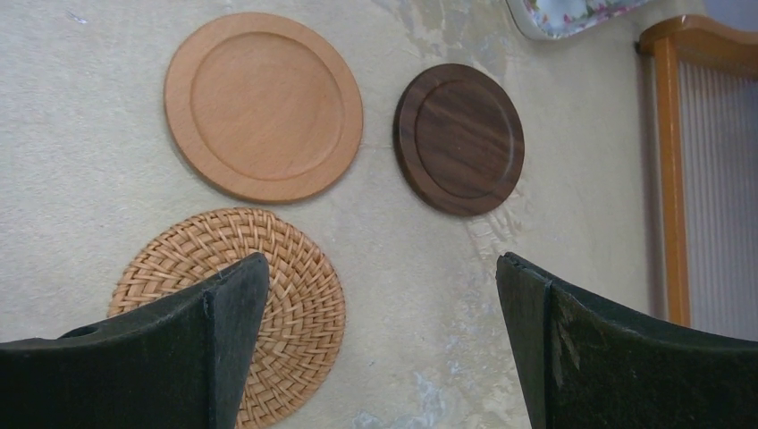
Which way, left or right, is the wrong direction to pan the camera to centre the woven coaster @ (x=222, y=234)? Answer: Right.
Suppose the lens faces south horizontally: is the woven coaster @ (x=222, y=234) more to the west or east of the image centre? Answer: East.
